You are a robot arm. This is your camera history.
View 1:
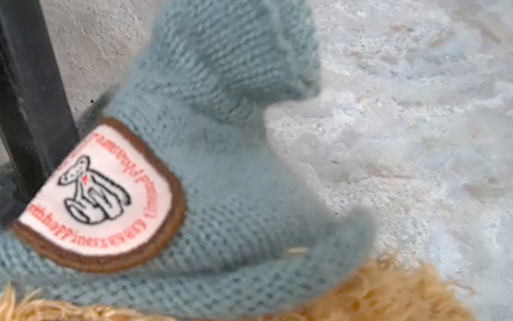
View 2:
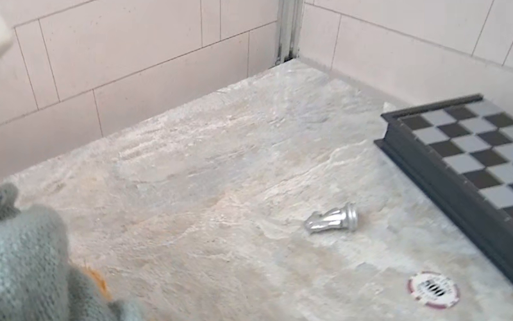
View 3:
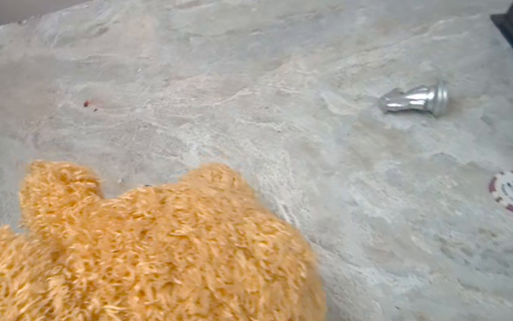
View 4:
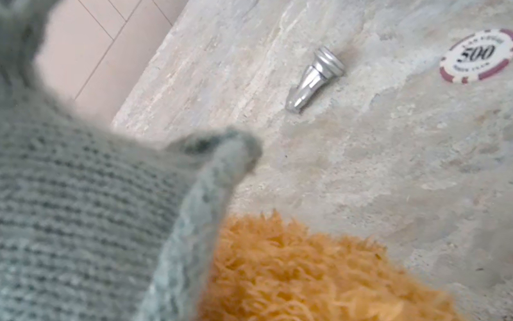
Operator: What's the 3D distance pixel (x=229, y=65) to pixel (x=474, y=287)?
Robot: 35.2 centimetres or so.
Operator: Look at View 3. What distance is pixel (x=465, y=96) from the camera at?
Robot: The depth is 50.6 centimetres.
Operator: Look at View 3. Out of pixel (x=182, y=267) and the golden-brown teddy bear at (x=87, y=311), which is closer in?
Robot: The golden-brown teddy bear at (x=87, y=311), it seems.
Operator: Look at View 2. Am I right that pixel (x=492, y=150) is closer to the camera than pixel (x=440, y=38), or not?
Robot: yes
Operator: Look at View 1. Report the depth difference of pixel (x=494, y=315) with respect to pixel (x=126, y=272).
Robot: Around 12.5 centimetres deeper.
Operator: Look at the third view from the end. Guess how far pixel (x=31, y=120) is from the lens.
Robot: The camera is 64.3 centimetres from pixel (x=31, y=120).
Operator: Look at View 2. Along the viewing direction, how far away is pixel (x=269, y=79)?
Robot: 80.6 centimetres.
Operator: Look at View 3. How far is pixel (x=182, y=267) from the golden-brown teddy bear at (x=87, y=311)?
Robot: Straight line: 4.2 centimetres.
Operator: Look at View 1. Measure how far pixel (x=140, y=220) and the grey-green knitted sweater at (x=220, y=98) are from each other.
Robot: About 2.9 centimetres, straight-line.
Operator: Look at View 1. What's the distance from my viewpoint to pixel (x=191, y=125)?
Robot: The camera is 9.3 centimetres from pixel (x=191, y=125).
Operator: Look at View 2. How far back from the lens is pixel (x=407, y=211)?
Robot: It's about 55.6 centimetres away.
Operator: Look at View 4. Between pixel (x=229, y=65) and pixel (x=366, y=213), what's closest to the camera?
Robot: The nearer one is pixel (x=366, y=213).
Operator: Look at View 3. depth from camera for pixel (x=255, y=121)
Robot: I'd estimate 46.0 centimetres.
